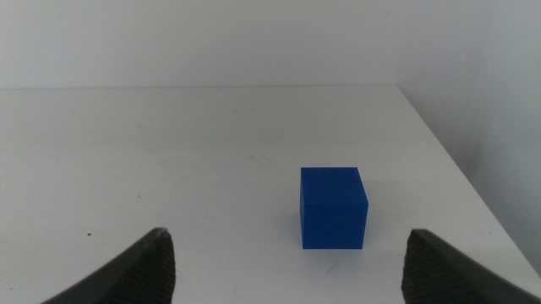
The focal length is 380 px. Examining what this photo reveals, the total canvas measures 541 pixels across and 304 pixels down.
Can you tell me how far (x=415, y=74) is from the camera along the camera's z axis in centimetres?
62.9

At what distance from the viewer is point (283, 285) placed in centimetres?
29.3

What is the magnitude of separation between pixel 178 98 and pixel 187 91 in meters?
0.029

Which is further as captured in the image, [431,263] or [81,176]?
[81,176]

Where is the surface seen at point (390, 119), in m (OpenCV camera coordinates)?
(0.174, -0.048, 0.531)

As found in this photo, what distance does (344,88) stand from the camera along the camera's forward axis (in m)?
0.627

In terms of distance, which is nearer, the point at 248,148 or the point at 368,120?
the point at 248,148

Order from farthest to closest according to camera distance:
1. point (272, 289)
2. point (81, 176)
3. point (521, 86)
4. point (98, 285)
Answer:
point (521, 86)
point (81, 176)
point (272, 289)
point (98, 285)

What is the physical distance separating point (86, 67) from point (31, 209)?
1.080ft

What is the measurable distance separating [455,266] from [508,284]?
0.011m

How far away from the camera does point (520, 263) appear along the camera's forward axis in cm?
30.7

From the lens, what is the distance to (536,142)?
491 millimetres

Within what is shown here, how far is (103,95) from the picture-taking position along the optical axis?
2.019ft

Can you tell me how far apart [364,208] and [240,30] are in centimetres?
39.9

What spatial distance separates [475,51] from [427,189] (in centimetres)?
33.9

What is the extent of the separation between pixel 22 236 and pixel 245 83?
0.399 metres

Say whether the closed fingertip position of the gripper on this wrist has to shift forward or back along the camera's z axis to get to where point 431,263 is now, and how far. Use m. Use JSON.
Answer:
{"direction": "back", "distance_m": 0.019}

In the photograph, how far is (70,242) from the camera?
1.100 feet

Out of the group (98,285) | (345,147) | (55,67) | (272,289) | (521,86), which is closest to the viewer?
(98,285)

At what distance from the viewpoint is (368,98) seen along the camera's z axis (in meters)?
0.592

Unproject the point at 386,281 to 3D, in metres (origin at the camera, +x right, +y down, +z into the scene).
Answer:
(0.094, 0.098, 0.295)

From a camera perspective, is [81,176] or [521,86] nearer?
[81,176]

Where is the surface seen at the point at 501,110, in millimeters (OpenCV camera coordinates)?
(350, -65, 567)

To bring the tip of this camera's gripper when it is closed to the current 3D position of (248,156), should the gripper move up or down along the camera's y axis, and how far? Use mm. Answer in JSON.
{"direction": "up", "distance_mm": 29}

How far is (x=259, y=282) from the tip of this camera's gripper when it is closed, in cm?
18.9

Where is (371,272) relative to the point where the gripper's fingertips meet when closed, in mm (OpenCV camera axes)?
(77, 61, 184)

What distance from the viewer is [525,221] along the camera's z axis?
20.18 inches
